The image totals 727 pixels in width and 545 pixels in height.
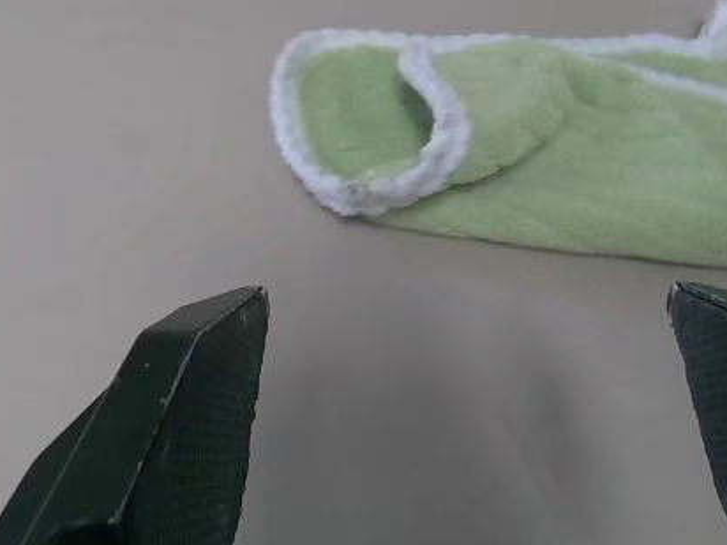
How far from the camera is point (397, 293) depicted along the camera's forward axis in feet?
0.589

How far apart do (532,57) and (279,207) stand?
95 mm

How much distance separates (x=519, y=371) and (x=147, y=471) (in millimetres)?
124

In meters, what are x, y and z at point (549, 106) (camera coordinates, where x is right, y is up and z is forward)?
(0.057, 0.050, 0.207)

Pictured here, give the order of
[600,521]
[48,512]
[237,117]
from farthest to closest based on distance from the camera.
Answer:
1. [237,117]
2. [600,521]
3. [48,512]

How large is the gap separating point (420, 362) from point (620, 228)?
7.6cm

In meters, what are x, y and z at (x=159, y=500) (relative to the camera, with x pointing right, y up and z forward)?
(-0.019, -0.021, 0.065)

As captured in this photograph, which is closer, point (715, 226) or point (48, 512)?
point (48, 512)

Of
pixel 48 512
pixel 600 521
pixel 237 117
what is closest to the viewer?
pixel 48 512

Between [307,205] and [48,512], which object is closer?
[48,512]

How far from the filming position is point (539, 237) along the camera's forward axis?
7.62 inches

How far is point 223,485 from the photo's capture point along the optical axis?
0.269 ft

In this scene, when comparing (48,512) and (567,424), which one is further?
(567,424)

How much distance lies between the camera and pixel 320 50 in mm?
219

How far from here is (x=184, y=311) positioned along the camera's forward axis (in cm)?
9.3

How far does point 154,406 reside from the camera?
0.222 ft

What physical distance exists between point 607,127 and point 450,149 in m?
0.061

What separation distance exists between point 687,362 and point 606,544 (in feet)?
0.221

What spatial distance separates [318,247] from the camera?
0.605 ft

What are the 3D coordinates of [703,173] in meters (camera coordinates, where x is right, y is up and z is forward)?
(0.107, 0.031, 0.213)

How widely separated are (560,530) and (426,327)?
0.056m

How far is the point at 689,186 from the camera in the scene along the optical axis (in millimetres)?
209

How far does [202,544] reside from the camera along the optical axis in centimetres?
7.4
